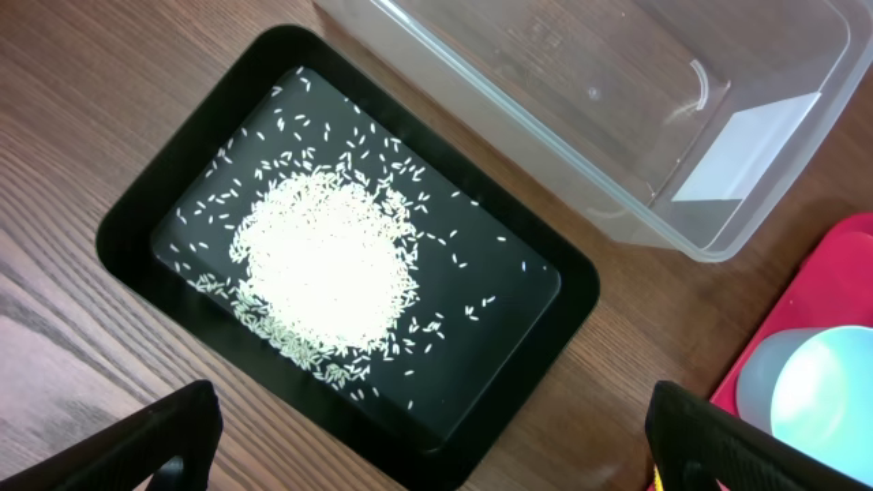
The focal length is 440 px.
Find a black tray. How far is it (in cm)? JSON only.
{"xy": [426, 443], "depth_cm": 31.4}
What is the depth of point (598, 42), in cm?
33.1
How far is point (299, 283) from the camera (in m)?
0.30
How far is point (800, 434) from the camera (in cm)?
34.5
